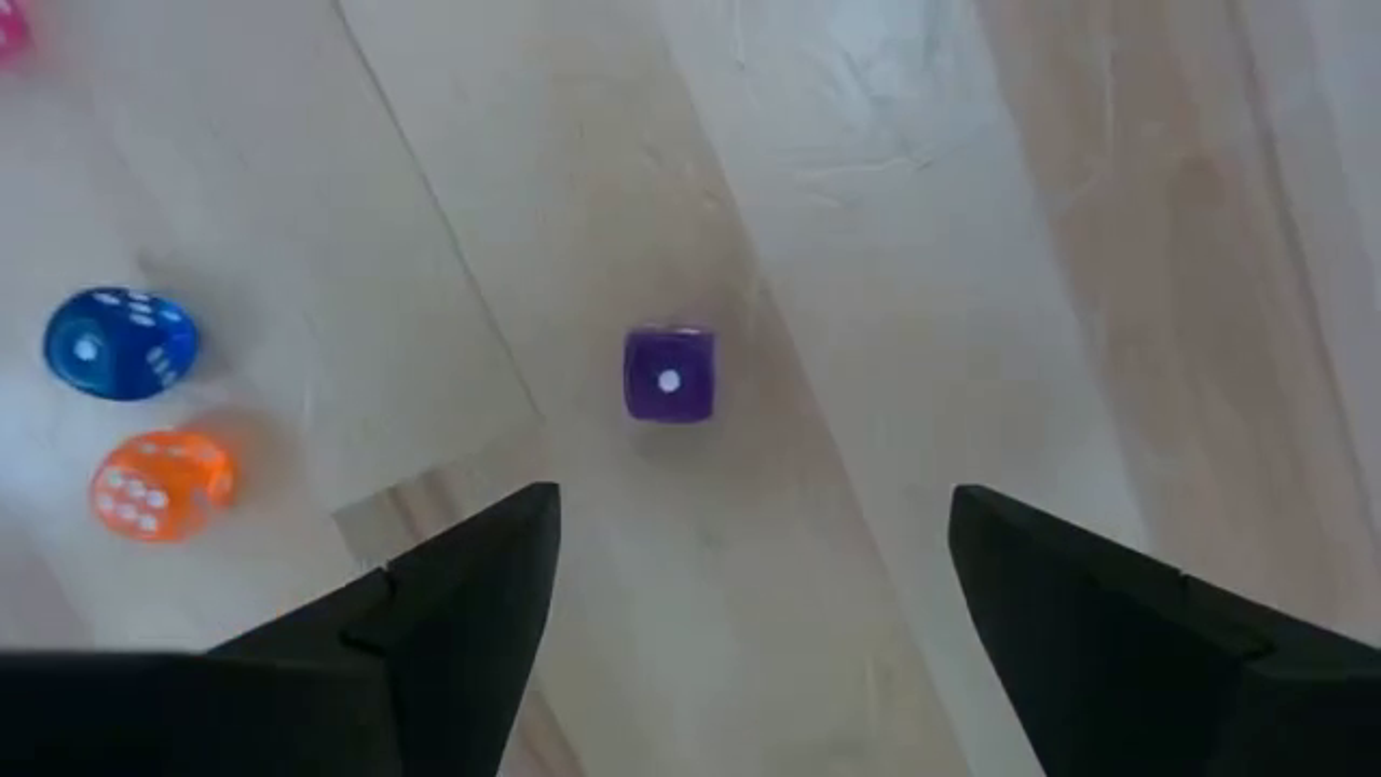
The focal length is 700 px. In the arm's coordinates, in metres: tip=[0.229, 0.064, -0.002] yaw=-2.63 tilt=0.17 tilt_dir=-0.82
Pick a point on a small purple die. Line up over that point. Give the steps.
Small purple die: pixel (667, 372)
Going straight down, the gripper lands at: (756, 485)
Offset right in the picture ≈ -0.014 m
Offset up in the picture ≈ 0.022 m
Picture right, in the arm's axes = (cos(yaw), sin(yaw)) = (cos(-2.63), sin(-2.63)) = (-0.872, -0.490)
Picture up, in the arm's axes = (-sin(yaw), cos(yaw)) = (0.490, -0.872)
Move = offset right × picture right + offset up × picture up = -0.014 × (-0.872, -0.490) + 0.022 × (0.490, -0.872) = (0.023, -0.012) m
Target = tip + move = (0.229, 0.064) + (0.023, -0.012) = (0.252, 0.052) m
Distance to move = √(0.023² + (-0.012)²) = 0.026 m
Lined up before the move (within 0.02 m)? 0.026 ≥ 0.02, so no
